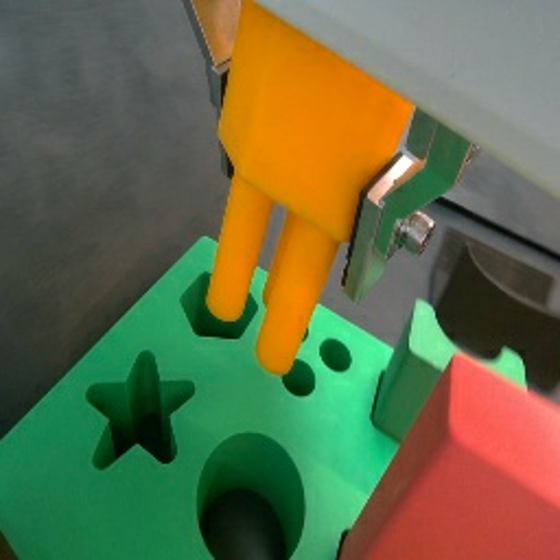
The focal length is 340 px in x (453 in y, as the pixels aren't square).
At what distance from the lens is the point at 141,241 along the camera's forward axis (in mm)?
273

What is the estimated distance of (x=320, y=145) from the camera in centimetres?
11.1

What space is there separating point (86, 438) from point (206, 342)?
7.6 centimetres

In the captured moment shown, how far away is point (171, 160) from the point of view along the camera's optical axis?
1.012ft

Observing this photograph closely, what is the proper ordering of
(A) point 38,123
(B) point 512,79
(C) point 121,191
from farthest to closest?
1. (C) point 121,191
2. (A) point 38,123
3. (B) point 512,79

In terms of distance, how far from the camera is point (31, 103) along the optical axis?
8.71 inches

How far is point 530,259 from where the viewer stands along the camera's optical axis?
1.506 ft

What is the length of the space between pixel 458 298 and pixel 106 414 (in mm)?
297

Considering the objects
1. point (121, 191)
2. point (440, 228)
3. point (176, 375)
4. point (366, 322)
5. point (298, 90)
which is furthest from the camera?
point (440, 228)

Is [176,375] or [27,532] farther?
[176,375]

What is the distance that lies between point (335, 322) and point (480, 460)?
16.6 cm

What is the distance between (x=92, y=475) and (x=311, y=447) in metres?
0.108

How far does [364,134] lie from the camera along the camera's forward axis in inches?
4.23

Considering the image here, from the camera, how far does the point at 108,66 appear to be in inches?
10.65

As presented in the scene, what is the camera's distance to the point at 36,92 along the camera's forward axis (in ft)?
0.737

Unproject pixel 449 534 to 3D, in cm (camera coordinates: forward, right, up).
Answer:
(9.5, 5.0, -5.3)

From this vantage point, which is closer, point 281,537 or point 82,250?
point 281,537

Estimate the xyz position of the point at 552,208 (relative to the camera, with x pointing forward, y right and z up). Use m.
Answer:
(0.475, 0.390, 0.077)

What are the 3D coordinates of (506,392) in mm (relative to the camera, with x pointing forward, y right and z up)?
(92, 63, -23)

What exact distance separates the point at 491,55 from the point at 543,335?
318 mm

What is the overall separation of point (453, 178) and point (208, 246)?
20.5 cm

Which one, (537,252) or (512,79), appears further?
(537,252)

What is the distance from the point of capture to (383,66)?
67mm
